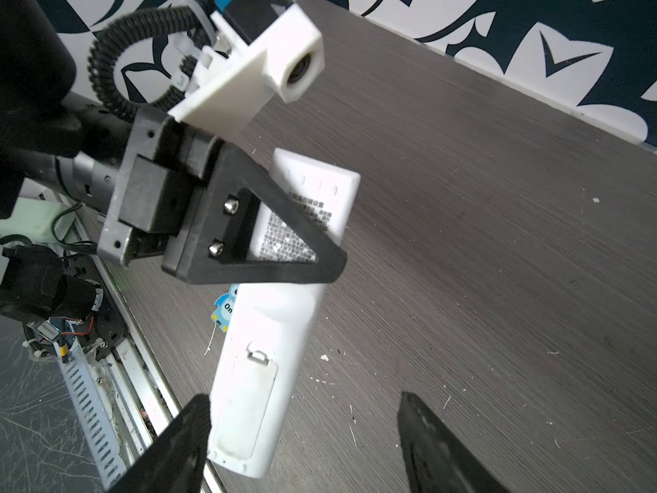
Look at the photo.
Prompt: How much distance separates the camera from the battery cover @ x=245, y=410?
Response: approx. 15.3cm

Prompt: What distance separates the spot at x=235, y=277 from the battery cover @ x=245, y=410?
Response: approx. 7.5cm

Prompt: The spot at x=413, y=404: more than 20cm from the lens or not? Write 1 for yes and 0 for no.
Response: 0

